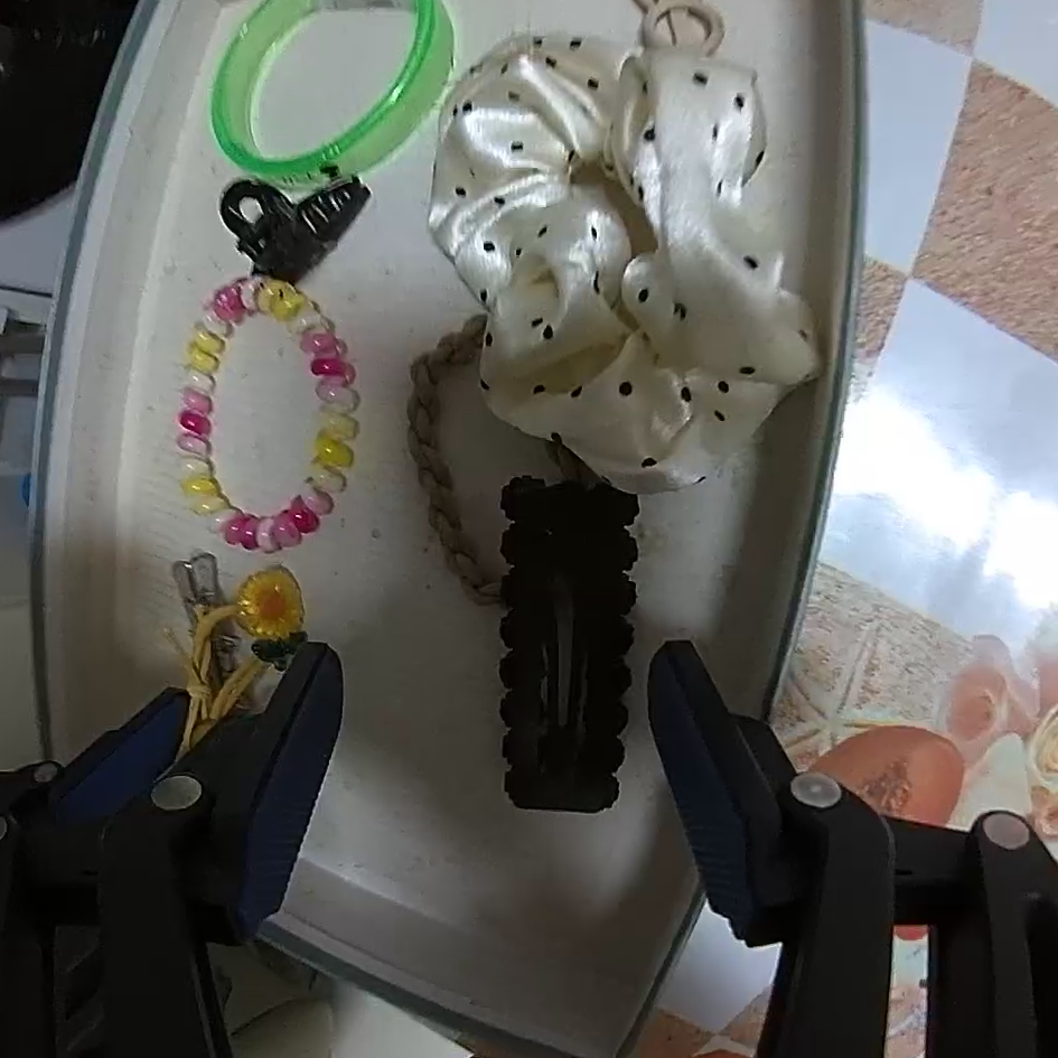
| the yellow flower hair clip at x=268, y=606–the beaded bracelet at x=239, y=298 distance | 85 mm |
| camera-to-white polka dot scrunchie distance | 130 mm |
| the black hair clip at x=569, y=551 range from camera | 141 mm |
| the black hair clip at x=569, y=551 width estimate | 28 mm |
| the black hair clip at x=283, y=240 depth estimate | 161 mm |
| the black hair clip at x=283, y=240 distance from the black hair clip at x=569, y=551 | 104 mm |
